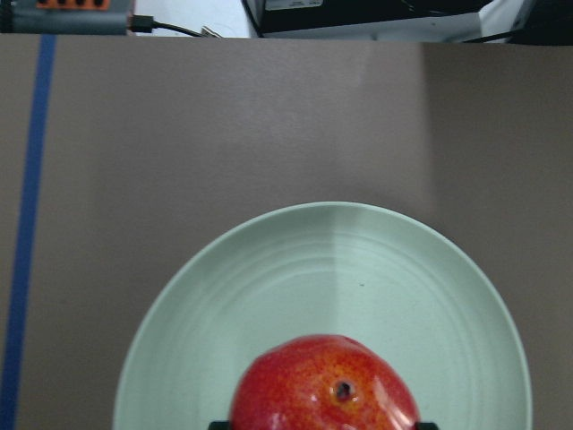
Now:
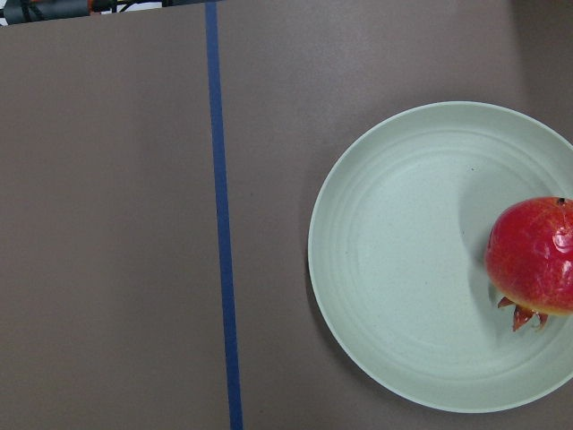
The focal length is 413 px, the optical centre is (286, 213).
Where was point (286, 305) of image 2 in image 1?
out of view
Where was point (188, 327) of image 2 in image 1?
out of view
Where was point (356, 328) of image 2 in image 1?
out of view
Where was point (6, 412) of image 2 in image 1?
out of view
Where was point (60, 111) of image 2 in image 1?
out of view
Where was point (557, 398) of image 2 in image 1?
out of view
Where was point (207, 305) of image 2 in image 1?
out of view
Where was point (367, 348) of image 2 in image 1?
out of view
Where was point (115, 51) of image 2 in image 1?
out of view
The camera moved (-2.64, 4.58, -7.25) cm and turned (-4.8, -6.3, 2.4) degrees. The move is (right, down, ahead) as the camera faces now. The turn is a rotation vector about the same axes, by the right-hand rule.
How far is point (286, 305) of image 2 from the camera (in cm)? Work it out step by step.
In image 1: out of view, so can't triangulate
Depth ≈ 33.6 cm
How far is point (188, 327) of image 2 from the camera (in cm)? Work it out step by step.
In image 1: out of view, so can't triangulate
Depth ≈ 33.8 cm
